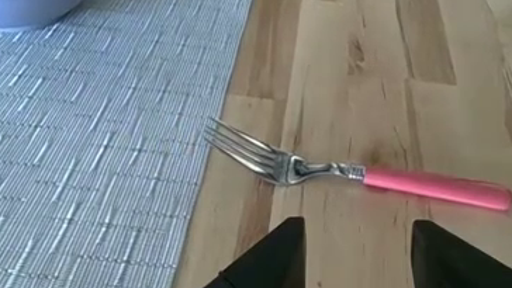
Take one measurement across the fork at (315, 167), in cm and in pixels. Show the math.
Physical size ≈ 19.0 cm
Opposite edges: (210, 143), (501, 210)
Size in pixels = √((501 − 210)² + (210 − 143)²) = 299 px
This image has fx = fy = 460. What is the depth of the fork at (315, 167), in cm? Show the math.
Distance from the camera = focal length × physical size ÷ size in pixels = 460 × 19.0 ÷ 299 = 29.2 cm
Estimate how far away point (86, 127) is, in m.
0.292
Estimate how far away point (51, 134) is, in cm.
28.4
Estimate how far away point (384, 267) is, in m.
0.252
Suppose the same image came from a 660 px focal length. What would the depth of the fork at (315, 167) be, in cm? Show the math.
Distance from the camera = focal length × physical size ÷ size in pixels = 660 × 19.0 ÷ 299 = 41.9 cm
